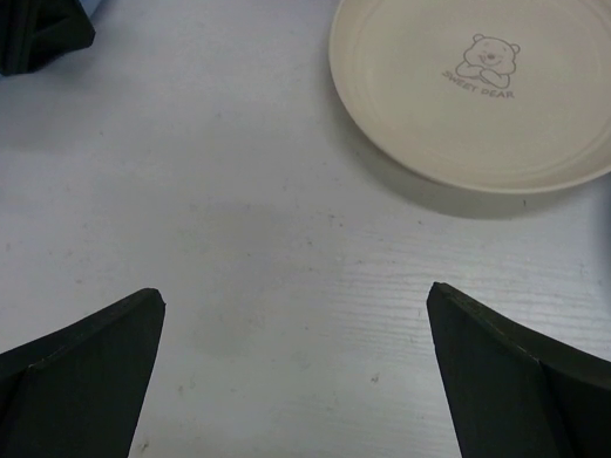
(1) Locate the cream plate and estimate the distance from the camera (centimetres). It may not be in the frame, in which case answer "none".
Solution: (508, 63), 29.2 cm
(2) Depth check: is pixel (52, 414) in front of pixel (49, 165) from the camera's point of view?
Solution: yes
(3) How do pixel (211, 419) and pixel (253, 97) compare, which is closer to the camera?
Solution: pixel (211, 419)
